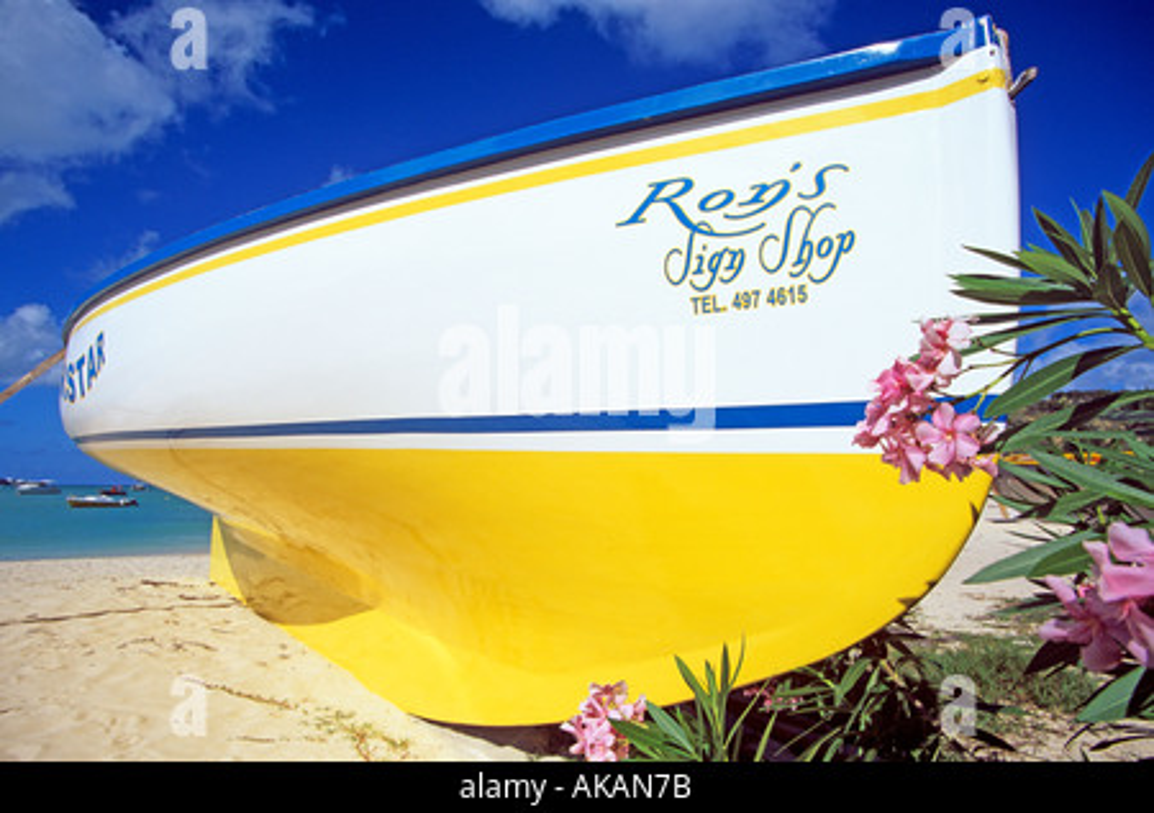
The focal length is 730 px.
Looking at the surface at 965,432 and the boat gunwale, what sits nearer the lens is the surface at 965,432.
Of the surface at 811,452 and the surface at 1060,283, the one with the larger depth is the surface at 811,452.
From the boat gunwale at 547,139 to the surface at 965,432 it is 2.44 metres.
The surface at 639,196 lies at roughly 3.45 metres from the camera.
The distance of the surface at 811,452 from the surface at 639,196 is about 1.42 metres.
